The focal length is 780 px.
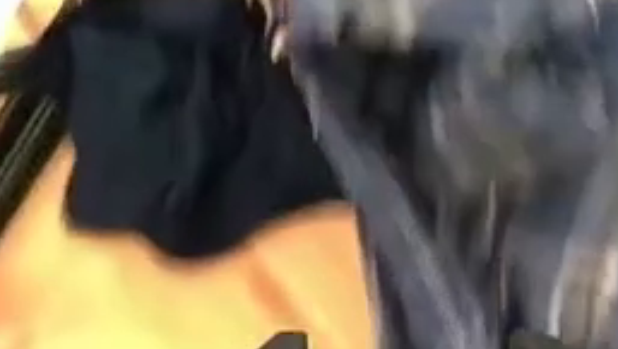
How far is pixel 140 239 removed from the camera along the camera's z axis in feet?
1.573

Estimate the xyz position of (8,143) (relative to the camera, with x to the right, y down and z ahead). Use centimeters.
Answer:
(-23.7, -2.4, 63.0)

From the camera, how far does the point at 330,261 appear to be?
1.307 feet

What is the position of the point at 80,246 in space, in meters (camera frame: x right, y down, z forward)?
(-0.159, 0.051, 0.549)

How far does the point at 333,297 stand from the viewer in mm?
389

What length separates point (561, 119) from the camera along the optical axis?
284 millimetres

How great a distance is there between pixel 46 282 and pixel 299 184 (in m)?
0.248

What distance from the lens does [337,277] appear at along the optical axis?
0.391 meters

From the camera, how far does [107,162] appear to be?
50.0 cm

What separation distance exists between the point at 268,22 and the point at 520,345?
1.210 ft

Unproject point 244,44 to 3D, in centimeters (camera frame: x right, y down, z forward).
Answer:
(-3.6, -7.3, 45.0)

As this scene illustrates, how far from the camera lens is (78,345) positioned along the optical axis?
51.6 cm

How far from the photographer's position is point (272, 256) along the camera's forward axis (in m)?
0.426

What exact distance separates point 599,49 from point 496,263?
0.284 feet

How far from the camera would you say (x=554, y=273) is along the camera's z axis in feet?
0.915
